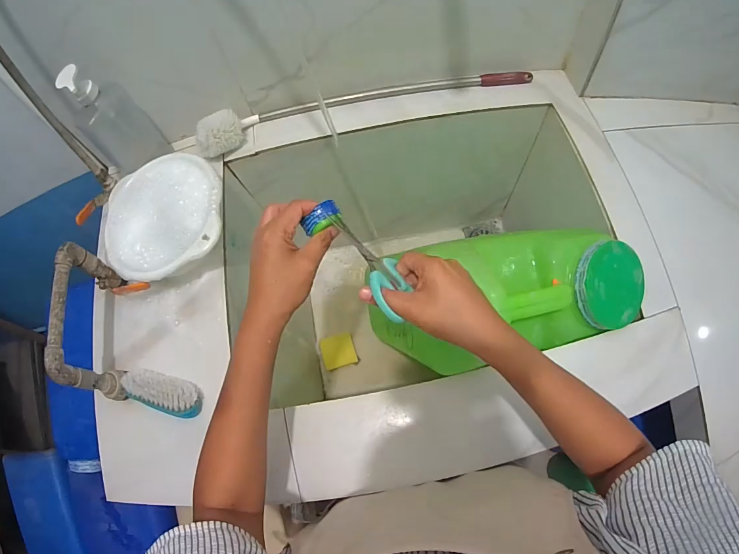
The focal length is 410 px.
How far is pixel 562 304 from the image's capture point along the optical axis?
45.4cm

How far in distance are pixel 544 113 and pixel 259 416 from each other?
665mm

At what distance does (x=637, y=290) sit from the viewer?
1.552ft

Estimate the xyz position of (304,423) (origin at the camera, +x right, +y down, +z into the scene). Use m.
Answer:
(-0.082, 0.187, 0.489)

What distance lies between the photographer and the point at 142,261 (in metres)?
0.50

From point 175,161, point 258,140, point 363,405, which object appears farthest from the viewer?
point 258,140

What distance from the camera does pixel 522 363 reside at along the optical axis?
32.3 centimetres

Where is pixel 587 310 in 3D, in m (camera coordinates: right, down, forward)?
(0.282, 0.044, 0.470)

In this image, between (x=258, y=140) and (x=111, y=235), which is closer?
(x=111, y=235)

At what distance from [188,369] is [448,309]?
38.2 cm

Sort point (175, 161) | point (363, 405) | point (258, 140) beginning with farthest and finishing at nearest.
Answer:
1. point (258, 140)
2. point (175, 161)
3. point (363, 405)

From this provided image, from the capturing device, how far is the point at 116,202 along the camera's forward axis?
0.53 metres

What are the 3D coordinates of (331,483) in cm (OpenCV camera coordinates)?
(-4.8, 25.9, 46.1)

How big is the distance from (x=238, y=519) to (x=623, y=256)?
1.816ft

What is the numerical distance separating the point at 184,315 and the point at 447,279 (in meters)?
0.39

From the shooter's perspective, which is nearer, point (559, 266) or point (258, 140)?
point (559, 266)

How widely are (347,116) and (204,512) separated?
0.61 meters

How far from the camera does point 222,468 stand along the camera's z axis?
1.092 ft

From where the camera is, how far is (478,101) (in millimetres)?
617

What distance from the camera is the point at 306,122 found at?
0.64 metres

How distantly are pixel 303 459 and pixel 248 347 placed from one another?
214 mm

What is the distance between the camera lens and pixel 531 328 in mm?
516
